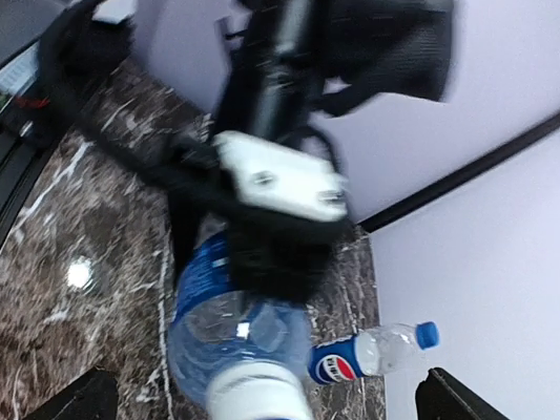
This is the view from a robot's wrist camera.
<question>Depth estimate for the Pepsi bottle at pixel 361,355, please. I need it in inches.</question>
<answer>approximately 15.6 inches</answer>
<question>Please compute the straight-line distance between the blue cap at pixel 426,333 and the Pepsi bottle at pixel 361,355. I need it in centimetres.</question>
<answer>approximately 8.1 centimetres</answer>
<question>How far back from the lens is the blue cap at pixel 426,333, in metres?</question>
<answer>approximately 0.364 metres</answer>
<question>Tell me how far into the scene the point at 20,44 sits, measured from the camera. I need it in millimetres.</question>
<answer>approximately 361 millimetres</answer>
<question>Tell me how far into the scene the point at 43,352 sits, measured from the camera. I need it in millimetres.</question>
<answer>approximately 270 millimetres</answer>
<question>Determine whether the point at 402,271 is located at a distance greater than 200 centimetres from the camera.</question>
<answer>no</answer>
